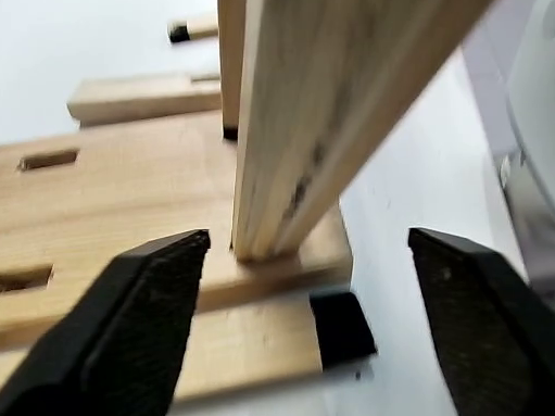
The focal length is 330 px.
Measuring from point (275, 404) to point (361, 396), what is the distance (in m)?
0.044

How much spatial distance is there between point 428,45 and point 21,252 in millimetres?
220

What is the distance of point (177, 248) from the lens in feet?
0.272

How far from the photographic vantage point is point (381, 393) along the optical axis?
0.543 feet

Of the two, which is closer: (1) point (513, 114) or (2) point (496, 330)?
(2) point (496, 330)

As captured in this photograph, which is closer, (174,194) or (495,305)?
(495,305)

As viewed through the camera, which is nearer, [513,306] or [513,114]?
[513,306]

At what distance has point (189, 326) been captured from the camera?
3.44 inches

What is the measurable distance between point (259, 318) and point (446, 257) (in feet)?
0.398

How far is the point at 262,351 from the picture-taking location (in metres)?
0.166

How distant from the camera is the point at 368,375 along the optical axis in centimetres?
17.0

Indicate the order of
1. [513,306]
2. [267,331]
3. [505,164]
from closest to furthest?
[513,306] → [267,331] → [505,164]

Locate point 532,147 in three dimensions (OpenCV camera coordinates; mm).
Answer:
(151, -36, 188)

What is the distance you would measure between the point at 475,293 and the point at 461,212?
0.609ft

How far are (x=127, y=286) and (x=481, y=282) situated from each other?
0.068 metres

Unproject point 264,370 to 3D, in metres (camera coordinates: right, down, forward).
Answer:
(-0.006, 0.080, 0.161)

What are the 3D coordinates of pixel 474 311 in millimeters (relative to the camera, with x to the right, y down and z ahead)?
(39, 21, 63)

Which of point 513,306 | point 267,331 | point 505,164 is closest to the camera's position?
point 513,306

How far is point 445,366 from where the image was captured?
75 millimetres

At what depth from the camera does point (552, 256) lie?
0.212m

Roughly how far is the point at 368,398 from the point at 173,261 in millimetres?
141

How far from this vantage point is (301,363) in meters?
0.162

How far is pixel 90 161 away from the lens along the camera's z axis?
223 millimetres
